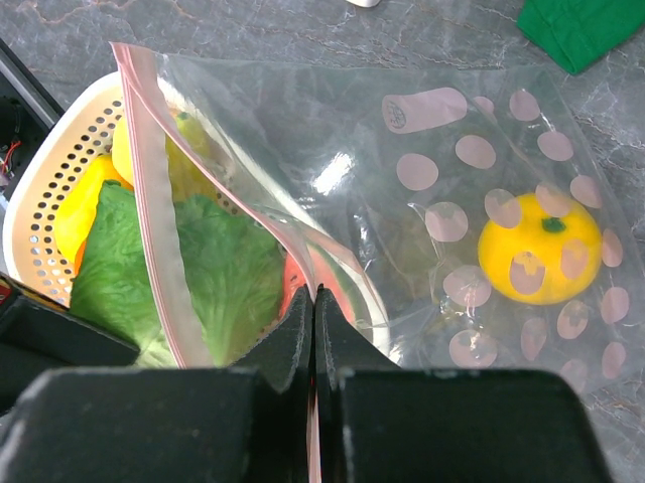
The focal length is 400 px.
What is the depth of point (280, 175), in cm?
33.5
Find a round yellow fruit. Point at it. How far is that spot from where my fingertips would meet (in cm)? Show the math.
Where the fingertips would meet: at (315, 297), depth: about 14.9 cm
Round yellow fruit: at (542, 261), depth: about 29.7 cm
Ahead = object depth - fingertip depth = 29.7 - 14.9 = 14.8 cm
Right of the fingertips: about 17.0 cm
Down from the fingertips: about -0.7 cm
Straight-line distance = sqrt(ahead^2 + right^2 + down^2) = sqrt(14.8^2 + 17.0^2 + (-0.7)^2) = 22.6 cm
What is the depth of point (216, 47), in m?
0.408
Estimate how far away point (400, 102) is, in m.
0.350
